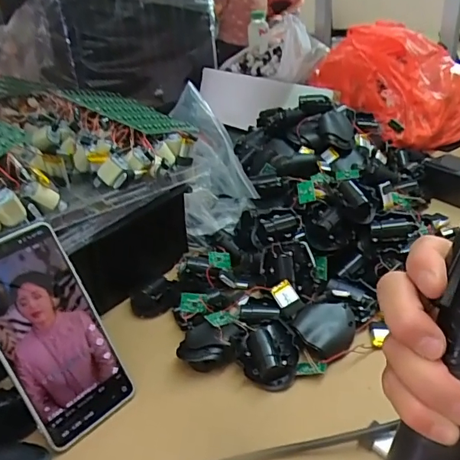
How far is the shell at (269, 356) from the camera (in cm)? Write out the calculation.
Edge pixels: (272, 321), (272, 391)
Actual size ≈ 6.1 cm
Size in the image = 391 - 321 = 70 px
Focal length ≈ 470 px
Depth = focal length * actual size / size in the image = 470 * 6.1 / 70 = 41.0 cm
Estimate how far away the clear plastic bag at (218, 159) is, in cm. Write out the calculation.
Edge pixels: (189, 81), (211, 234)
Actual size ≈ 20.0 cm
Size in the image = sqrt((211 - 189)^2 + (234 - 81)^2) = 155 px
Depth = focal length * actual size / size in the image = 470 * 20.0 / 155 = 60.6 cm
